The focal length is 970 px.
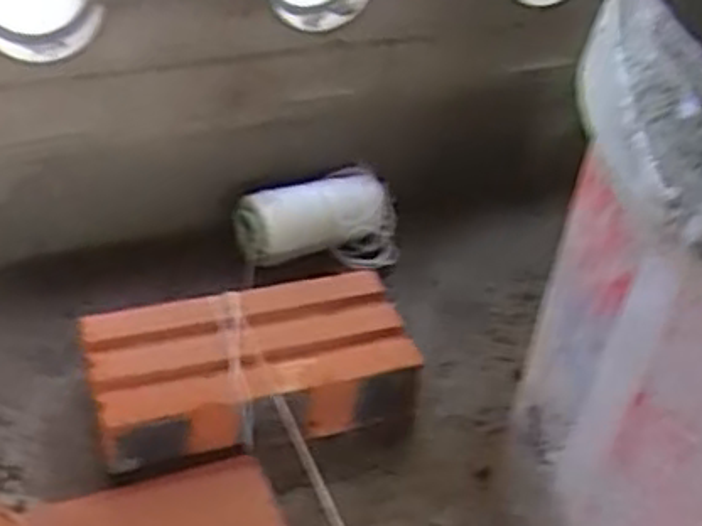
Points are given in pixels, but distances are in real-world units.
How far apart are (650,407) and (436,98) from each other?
1.339ft

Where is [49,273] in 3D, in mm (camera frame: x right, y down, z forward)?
(-222, 8, 717)

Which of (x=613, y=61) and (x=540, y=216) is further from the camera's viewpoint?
(x=540, y=216)

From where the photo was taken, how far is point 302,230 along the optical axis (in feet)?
2.441

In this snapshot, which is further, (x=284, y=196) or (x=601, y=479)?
(x=284, y=196)

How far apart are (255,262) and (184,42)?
17.1 centimetres

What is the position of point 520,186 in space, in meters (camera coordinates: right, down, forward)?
(0.143, -0.065, 0.824)

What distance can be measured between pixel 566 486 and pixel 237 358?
22.0 centimetres

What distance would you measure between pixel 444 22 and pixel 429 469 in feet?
1.137

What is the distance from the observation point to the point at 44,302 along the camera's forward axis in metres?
0.710

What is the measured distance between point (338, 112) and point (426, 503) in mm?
314

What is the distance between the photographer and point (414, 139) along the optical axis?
2.602ft

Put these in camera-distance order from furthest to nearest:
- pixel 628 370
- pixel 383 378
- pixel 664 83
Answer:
pixel 383 378, pixel 628 370, pixel 664 83

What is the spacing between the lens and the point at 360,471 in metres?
0.611

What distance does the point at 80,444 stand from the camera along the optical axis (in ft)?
2.029

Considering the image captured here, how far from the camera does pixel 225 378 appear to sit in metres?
0.594

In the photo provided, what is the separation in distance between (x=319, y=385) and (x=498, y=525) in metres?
0.139

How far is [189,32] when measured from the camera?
678mm

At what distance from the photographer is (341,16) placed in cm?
72.6

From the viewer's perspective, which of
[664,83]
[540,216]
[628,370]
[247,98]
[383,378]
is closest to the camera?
[664,83]

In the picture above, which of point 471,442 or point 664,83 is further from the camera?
point 471,442

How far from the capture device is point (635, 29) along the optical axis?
372 mm

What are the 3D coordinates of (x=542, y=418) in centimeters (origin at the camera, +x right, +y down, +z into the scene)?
(9.9, 8.1, 50.4)
